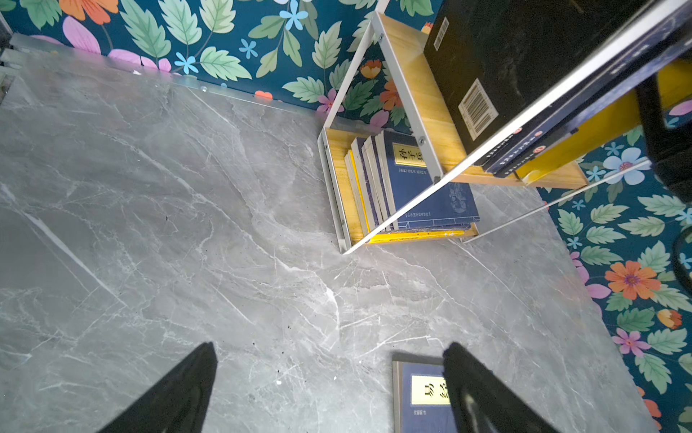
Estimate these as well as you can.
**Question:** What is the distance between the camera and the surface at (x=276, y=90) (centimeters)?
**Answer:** I'd estimate 45.1 centimeters.

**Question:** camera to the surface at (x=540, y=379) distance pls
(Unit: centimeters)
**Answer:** Looks like 43.6 centimeters.

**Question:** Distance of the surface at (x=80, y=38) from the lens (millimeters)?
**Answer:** I'd estimate 341 millimeters.

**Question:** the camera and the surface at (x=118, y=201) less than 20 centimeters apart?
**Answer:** no

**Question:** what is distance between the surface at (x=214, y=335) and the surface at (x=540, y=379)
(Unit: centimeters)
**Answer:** Best guess: 55.6 centimeters.

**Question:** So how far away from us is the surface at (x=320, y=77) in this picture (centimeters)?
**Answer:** The depth is 44.3 centimeters.

